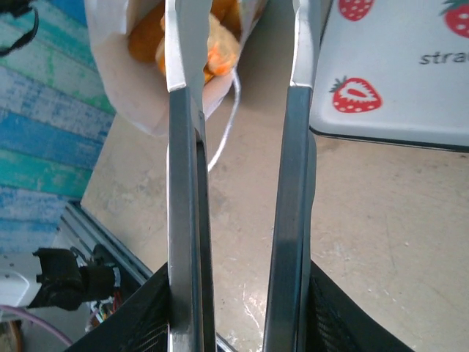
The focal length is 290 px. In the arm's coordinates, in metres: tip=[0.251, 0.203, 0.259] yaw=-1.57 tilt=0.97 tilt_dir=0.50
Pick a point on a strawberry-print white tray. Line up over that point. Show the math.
Strawberry-print white tray: pixel (393, 75)
Going straight down, the gripper lands at: (239, 272)
Error right in the image ≈ 0.045 m
Error up in the image ≈ 0.213 m
Image right, in the arm's axes = (cos(yaw), sin(yaw)) = (cos(-1.57), sin(-1.57)) = (0.001, -1.000)
Image up, in the arm's axes = (-sin(yaw), cos(yaw)) = (1.000, 0.001)
Move = error right × image right + error up × image up = 0.045 × (0.001, -1.000) + 0.213 × (1.000, 0.001) = (0.213, -0.045) m
New position = tip + move = (0.251, 0.203) + (0.213, -0.045) = (0.464, 0.158) m
Length of the move = √(0.213² + (-0.045)²) = 0.218 m
Lined up already (within 0.02 m)? 0.218 ≥ 0.02, so no
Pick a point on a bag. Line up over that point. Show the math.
Bag: pixel (135, 89)
Going straight down, the gripper lands at: (239, 272)
Error right in the image ≈ -0.244 m
Error up in the image ≈ 0.233 m
Image right, in the arm's axes = (cos(yaw), sin(yaw)) = (cos(-1.57), sin(-1.57)) = (0.001, -1.000)
Image up, in the arm's axes = (-sin(yaw), cos(yaw)) = (1.000, 0.001)
Move = error right × image right + error up × image up = -0.244 × (0.001, -1.000) + 0.233 × (1.000, 0.001) = (0.233, 0.244) m
New position = tip + move = (0.251, 0.203) + (0.233, 0.244) = (0.484, 0.447) m
Length of the move = √(0.233² + 0.244²) = 0.337 m
Lined up already (within 0.02 m)? 0.337 ≥ 0.02, so no
